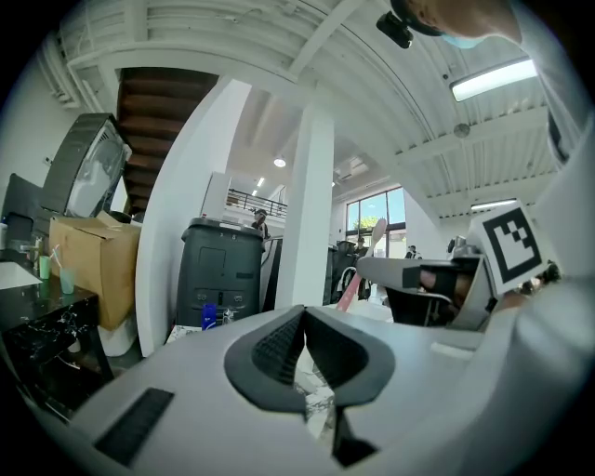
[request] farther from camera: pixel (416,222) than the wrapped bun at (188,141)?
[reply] Can't see any wrapped bun.
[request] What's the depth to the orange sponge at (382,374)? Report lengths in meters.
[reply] Can't see any orange sponge.
